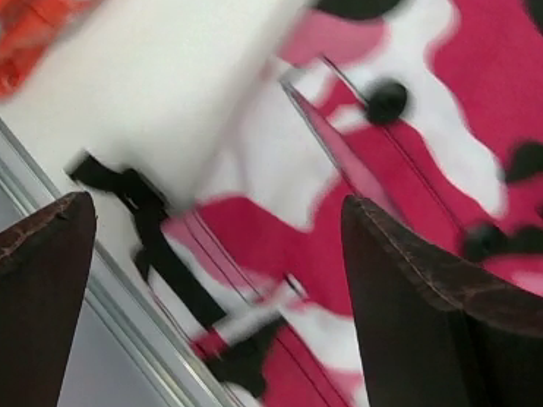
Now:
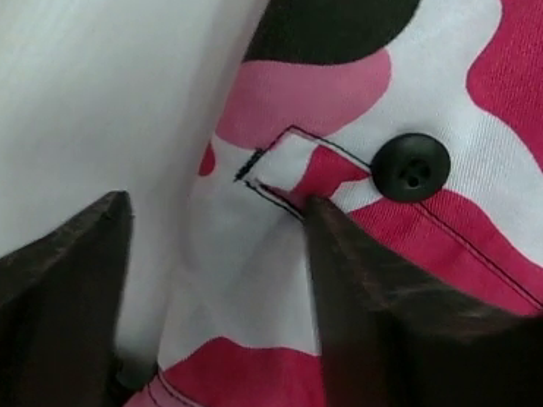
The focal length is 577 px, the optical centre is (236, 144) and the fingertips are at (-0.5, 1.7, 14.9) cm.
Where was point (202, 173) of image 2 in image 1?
[260, 79]
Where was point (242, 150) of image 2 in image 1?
[286, 63]
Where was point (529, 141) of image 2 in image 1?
[458, 101]
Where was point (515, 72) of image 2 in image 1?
[457, 56]
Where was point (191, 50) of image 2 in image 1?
out of view
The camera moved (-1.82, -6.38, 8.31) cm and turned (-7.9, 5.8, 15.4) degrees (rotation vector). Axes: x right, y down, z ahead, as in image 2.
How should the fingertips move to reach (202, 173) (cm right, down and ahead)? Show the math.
In image 1: (260, 79)
Lens distortion: small
Without the rotation = (260, 79) rotated by (7.9, -5.8, -15.4) degrees = (172, 1)
Disparity in y = 1 - 173 = -172 px
Pixels from centre = 1 - 144 = -143 px
Depth = (focal length * move down - pixels from centre * move ahead) / disparity = (577 * (-6.38) - (-143) * 8.31) / (-172) = (-3681.26 - (-1188.33)) / (-172) = -2492.93 / (-172) = 14.5 cm
Right of the camera = (x - centre x) * depth / focal length = (202 - 236) * 14.5 / 577 = -0.9 cm
Down from the camera = (y - centre y) * depth / focal length = (173 - 144) * 14.5 / 577 = 0.7 cm
Offset = (right, down, depth) - fingertips = (-0.9, 0.7, 14.5) - (-0.5, 1.7, 14.9) = (-0.4, -1.0, -0.4) cm
Between the fingers? yes
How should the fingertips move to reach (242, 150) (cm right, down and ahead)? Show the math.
In image 1: (286, 63)
Lens distortion: small
Without the rotation = (286, 63) rotated by (7.9, -5.8, -15.4) degrees = (194, -22)
Disparity in y = -22 - 150 = -172 px
Pixels from centre = -22 - 144 = -166 px
Depth = (focal length * move down - pixels from centre * move ahead) / disparity = (577 * (-6.38) - (-166) * 8.31) / (-172) = (-3681.26 - (-1379.46)) / (-172) = -2301.8 / (-172) = 13.4 cm
Right of the camera = (x - centre x) * depth / focal length = (242 - 236) * 13.4 / 577 = 0.1 cm
Down from the camera = (y - centre y) * depth / focal length = (150 - 144) * 13.4 / 577 = 0.1 cm
Offset = (right, down, depth) - fingertips = (0.1, 0.1, 13.4) - (-0.5, 1.7, 14.9) = (0.6, -1.6, -1.5) cm
Between the fingers? no
